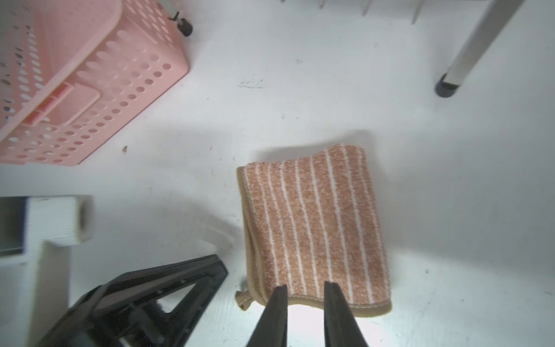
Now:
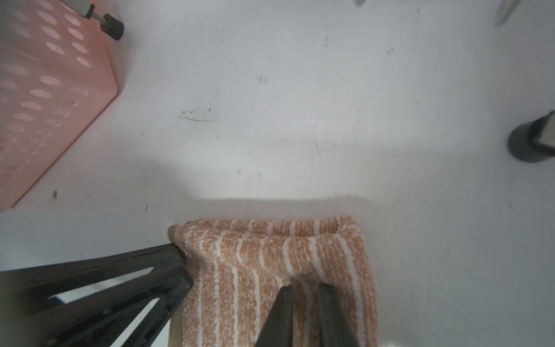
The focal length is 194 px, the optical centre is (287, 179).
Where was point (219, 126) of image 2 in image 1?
[268, 90]
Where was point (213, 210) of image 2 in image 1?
[264, 143]
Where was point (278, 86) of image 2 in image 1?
[309, 65]
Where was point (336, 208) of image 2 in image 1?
[346, 132]
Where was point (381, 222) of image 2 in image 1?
[373, 137]
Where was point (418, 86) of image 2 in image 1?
[391, 64]
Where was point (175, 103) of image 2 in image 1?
[234, 77]
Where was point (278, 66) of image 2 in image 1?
[309, 53]
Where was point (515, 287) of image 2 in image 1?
[442, 162]
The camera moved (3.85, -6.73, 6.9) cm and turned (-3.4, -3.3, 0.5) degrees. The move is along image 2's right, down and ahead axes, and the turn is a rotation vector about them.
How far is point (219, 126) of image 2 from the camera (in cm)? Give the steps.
Same point in image 1: (268, 90)
Lens distortion: small
With the camera's turn undone = (268, 90) rotated by (3.4, 3.3, -0.5) degrees = (278, 76)
Shift in x = 278 − 219 = 59 px
Pixels from centre = 278 − 287 = -9 px
Depth = (focal length × move right − pixels from centre × move ahead) / shift = (194 × 3.85 − (-9) × 6.9) / 59 = (746.9 − (-62.1)) / 59 = 809 / 59 = 13.7 cm
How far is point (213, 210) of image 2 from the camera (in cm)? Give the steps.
Same point in image 1: (264, 143)
Lens distortion: small
With the camera's turn undone = (264, 143) rotated by (3.4, 3.3, -0.5) degrees = (275, 131)
Shift in y = 131 − 210 = -79 px
Pixels from centre = 131 − 179 = -48 px
Depth = (focal length × move down − pixels from centre × move ahead) / shift = (194 × (-6.73) − (-48) × 6.9) / (-79) = (-1305.62 − (-331.2)) / (-79) = -974.42 / (-79) = 12.3 cm
